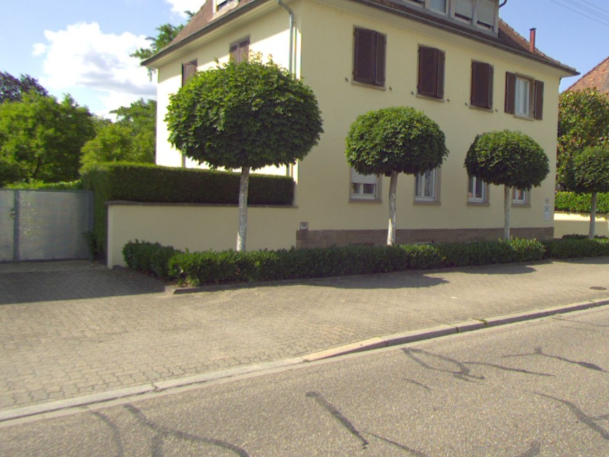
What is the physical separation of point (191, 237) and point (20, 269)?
332cm

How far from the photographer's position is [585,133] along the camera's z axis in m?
25.9

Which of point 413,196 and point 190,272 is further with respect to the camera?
point 413,196

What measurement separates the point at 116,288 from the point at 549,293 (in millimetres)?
7355

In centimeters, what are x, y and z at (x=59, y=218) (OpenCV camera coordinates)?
(-534, -22, 1261)

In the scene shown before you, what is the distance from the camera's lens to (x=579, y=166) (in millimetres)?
17499

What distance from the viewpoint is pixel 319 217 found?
1457cm

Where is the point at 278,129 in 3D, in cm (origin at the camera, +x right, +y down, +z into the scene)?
(-45, -167, 970)

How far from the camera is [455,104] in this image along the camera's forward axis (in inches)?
678

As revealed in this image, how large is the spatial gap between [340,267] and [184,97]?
4.15 metres

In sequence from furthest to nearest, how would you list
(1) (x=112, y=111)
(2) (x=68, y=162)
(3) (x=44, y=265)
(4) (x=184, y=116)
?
(1) (x=112, y=111) > (2) (x=68, y=162) > (3) (x=44, y=265) > (4) (x=184, y=116)

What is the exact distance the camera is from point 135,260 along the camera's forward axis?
1069 cm

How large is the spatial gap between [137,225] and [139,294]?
340cm

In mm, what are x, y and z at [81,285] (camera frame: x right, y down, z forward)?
(-3655, 902, 9489)

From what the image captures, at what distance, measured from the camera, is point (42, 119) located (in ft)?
93.5

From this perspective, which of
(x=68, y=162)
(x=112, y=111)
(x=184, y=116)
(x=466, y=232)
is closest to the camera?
(x=184, y=116)

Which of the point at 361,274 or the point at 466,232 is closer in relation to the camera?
the point at 361,274

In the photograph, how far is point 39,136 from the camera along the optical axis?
27.9 meters

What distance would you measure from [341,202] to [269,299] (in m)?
6.92

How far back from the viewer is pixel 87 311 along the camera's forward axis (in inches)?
298

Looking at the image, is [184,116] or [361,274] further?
[361,274]

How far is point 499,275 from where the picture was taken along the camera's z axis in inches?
453

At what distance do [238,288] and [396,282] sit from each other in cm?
302
